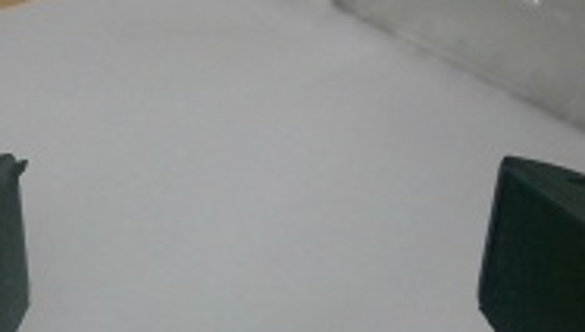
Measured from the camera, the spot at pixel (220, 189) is 12.2 inches away.
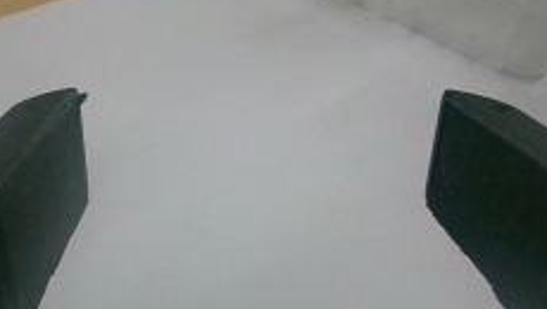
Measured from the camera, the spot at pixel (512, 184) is 3.5 inches away.
